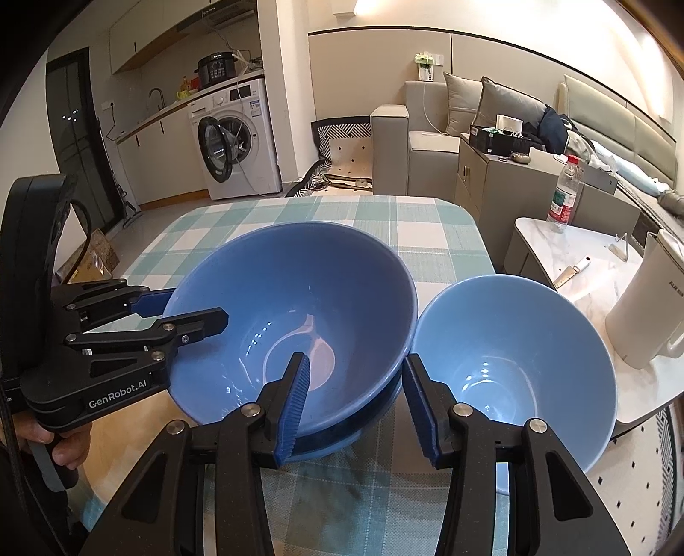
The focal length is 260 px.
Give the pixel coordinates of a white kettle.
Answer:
[646,312]

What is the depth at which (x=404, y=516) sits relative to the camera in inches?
5.64

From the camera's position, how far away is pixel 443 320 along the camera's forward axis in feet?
0.607

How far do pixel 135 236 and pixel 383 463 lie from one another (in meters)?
2.396

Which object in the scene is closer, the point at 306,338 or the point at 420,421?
the point at 420,421

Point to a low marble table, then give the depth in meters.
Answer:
(569, 244), 0.516 meters

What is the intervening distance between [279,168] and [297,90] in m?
0.577

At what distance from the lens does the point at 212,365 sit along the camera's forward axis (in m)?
0.169

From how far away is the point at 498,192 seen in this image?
644mm

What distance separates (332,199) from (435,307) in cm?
39.7

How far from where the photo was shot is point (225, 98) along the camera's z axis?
3.750 feet

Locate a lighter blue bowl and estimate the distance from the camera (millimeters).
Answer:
(513, 364), 199 millimeters

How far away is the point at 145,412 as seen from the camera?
0.195 m

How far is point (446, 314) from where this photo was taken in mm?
187

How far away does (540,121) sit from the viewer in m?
0.959

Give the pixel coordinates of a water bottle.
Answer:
(564, 197)

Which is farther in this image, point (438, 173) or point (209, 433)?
point (438, 173)

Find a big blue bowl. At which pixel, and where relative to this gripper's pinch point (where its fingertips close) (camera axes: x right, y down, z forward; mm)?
[299,300], offset (-48, -33, 94)

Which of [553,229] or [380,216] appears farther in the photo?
[553,229]

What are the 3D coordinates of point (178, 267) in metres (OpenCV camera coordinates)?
(-0.312, -0.051, 0.389)

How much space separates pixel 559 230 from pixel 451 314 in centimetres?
65.0

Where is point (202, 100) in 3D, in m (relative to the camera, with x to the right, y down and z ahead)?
(-1.003, -1.293, 1.141)
